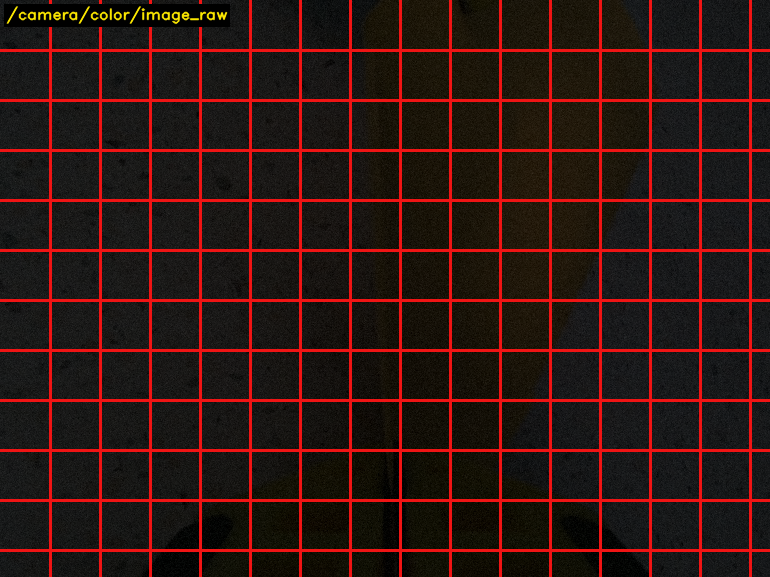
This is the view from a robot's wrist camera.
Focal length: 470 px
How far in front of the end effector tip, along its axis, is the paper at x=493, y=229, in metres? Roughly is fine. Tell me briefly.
About 0.05m.
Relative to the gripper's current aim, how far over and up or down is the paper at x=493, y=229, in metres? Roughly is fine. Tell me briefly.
Move the gripper 0.03m right and 0.03m up.
